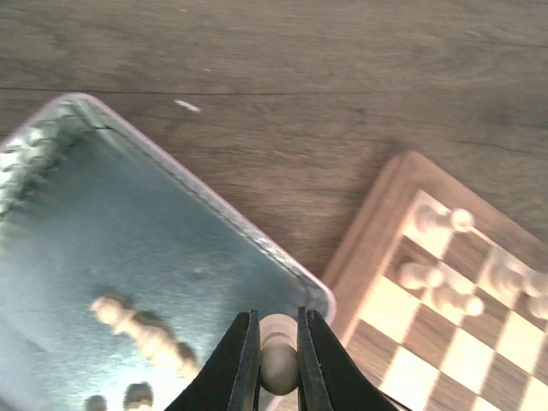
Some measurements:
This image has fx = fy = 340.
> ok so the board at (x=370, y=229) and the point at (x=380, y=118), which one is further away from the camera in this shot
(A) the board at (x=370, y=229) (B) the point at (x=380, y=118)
(B)
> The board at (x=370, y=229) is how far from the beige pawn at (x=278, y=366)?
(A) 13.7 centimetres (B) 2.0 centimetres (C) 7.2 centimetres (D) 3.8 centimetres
(A)
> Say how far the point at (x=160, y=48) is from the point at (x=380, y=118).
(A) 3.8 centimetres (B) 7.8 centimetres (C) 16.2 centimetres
(C)
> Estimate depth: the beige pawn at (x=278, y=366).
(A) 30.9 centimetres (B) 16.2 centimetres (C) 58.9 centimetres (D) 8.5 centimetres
(D)
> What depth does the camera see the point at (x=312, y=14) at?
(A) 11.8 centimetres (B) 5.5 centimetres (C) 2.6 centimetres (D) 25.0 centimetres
(D)
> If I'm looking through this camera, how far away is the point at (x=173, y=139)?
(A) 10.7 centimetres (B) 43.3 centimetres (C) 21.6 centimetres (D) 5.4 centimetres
(C)
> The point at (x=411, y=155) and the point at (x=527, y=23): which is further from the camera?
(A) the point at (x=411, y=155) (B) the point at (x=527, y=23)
(B)
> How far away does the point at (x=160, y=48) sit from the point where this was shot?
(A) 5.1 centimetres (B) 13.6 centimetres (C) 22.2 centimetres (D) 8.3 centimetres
(C)
